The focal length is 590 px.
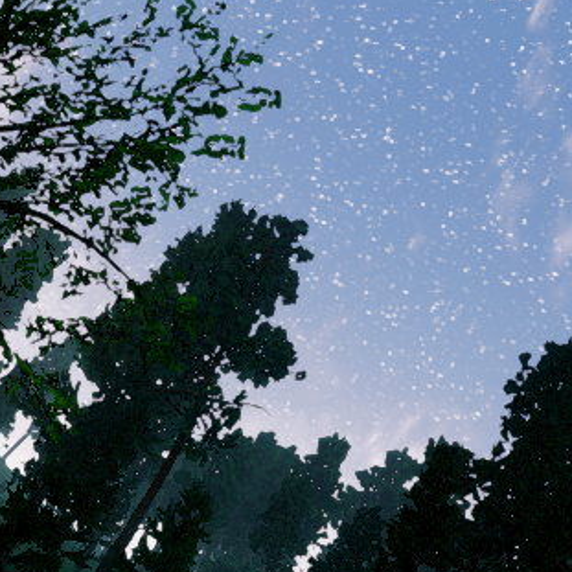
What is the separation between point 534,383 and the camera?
67.7 meters

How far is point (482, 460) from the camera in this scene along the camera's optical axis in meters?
61.9

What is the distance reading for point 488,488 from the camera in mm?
60700

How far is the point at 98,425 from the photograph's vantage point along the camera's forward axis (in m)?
65.4

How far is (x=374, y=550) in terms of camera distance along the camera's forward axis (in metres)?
71.6

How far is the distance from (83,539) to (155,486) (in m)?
11.6

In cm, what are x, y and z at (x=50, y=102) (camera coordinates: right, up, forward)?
(-651, 497, 1598)

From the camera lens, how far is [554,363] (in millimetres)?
68821

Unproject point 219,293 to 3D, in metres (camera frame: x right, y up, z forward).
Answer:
(-8.77, -1.18, 74.23)

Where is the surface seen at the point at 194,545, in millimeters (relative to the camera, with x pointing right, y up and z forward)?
(-8907, -24994, 53311)

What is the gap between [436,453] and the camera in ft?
153

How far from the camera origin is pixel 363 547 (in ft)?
229

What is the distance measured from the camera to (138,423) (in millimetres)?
66044
